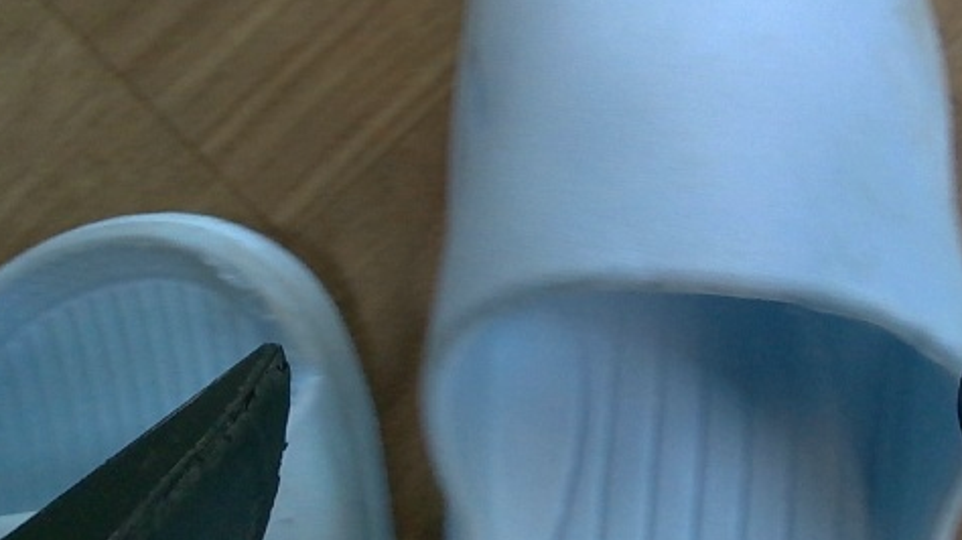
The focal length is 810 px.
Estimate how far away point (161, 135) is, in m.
0.17
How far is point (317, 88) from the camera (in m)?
0.17
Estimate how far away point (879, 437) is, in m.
0.14
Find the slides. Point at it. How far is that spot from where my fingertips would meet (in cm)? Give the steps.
Where the fingertips would meet: pixel (621, 373), depth: about 10.0 cm
Slides: pixel (711, 102), depth: about 11.6 cm
Ahead = object depth - fingertip depth = 11.6 - 10.0 = 1.6 cm
Right of the fingertips: about 1.4 cm
Down from the fingertips: about -3.5 cm
Total distance = sqrt(ahead^2 + right^2 + down^2) = sqrt(1.6^2 + 1.4^2 + (-3.5)^2) = 4.1 cm
